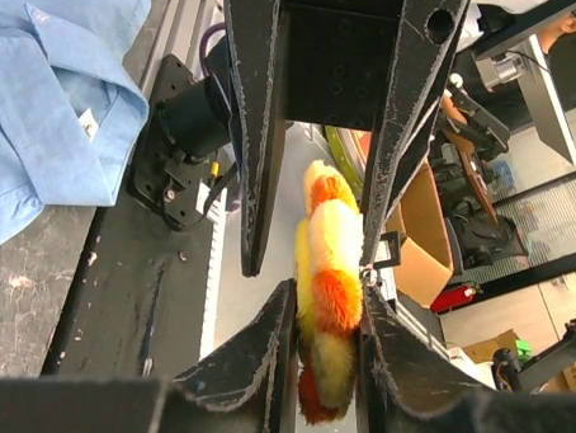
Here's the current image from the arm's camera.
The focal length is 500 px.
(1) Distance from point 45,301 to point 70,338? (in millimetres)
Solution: Roughly 28 millimetres in a straight line.
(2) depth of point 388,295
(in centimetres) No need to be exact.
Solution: The depth is 84 centimetres.
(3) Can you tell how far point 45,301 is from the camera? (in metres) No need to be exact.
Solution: Point 45,301 sits about 0.32 metres away.
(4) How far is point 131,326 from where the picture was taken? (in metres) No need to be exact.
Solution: About 0.37 metres.
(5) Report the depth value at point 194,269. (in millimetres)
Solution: Roughly 446 millimetres from the viewpoint.
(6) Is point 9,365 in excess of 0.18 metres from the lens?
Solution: yes
